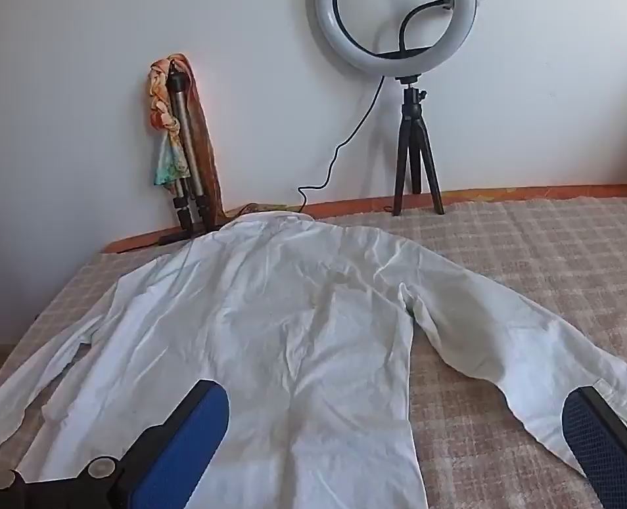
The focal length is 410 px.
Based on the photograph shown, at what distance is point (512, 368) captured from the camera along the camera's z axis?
0.951 ft

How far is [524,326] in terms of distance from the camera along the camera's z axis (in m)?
0.332

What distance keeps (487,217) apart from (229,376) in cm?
44.3

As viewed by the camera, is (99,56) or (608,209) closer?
(608,209)

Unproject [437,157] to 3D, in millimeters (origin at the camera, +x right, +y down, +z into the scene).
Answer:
(219, -176, 691)

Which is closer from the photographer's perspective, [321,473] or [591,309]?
[321,473]

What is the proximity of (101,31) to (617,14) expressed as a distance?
97.5 cm

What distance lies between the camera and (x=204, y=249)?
26.02 inches

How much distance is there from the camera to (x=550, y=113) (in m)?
0.608

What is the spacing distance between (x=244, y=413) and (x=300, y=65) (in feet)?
1.803

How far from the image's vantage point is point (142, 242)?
80.2 cm

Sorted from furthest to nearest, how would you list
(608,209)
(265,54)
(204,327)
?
1. (265,54)
2. (608,209)
3. (204,327)

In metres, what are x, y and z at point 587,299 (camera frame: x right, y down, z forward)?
(0.305, 0.050, 0.378)

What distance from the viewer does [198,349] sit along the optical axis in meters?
0.442

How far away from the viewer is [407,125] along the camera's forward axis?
60.3 cm

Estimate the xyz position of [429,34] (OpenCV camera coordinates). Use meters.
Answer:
(0.174, -0.364, 0.573)

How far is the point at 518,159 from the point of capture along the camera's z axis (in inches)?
26.16

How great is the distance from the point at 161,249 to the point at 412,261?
48.3 cm

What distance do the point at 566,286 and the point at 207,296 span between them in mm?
458

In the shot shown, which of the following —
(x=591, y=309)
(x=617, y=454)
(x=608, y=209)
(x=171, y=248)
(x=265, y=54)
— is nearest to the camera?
(x=617, y=454)

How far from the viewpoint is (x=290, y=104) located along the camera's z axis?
2.226 feet

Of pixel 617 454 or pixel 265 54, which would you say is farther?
pixel 265 54

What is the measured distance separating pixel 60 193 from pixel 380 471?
36.65 inches
